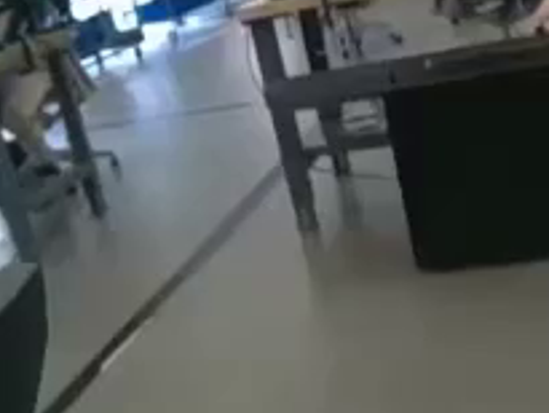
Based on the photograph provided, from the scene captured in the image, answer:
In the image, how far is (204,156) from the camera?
358.5 cm

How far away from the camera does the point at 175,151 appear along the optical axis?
3719 millimetres

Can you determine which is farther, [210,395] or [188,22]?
[188,22]

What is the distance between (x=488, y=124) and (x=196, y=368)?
934 mm

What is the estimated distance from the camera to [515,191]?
2195 mm

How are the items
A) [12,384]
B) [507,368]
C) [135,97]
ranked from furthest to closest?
1. [135,97]
2. [507,368]
3. [12,384]

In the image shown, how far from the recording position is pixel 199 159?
3.572m

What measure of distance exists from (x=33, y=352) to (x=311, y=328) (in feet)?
6.951

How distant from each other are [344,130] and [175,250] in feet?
2.185

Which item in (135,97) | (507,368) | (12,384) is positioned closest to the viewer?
(12,384)

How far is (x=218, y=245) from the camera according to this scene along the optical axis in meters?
2.837

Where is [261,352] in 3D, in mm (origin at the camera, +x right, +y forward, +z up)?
(-34, 2128, -351)

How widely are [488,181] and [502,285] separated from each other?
263 millimetres

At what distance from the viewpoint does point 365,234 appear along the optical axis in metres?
2.659

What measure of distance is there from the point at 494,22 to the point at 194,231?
1193 mm

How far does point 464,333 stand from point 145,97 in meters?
2.659

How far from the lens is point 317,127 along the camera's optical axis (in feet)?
9.553

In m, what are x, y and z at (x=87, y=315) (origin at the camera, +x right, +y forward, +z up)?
(-0.538, 2.494, -0.308)

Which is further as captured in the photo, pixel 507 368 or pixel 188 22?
pixel 188 22

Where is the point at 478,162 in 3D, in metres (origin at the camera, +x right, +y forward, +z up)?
(0.512, 2.196, 0.114)

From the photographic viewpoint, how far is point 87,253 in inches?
115.71

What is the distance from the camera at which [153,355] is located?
2.232 metres
